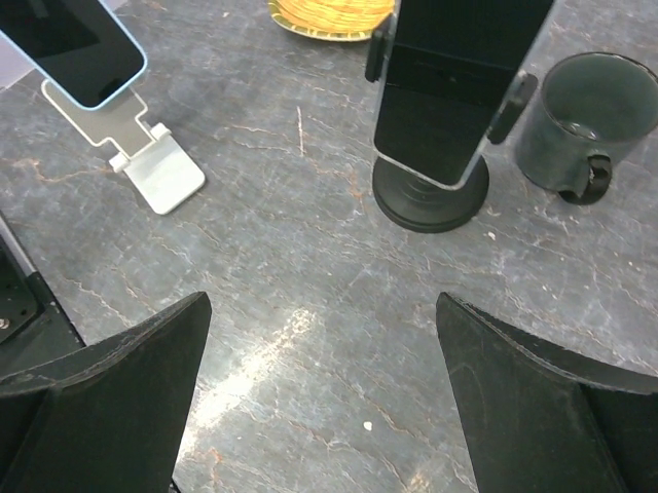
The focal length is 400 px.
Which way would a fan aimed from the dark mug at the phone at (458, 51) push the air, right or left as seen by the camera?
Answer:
left
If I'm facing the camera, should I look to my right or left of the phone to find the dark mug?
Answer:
left
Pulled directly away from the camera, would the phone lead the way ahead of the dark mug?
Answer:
no
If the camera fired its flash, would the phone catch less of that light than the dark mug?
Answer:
no
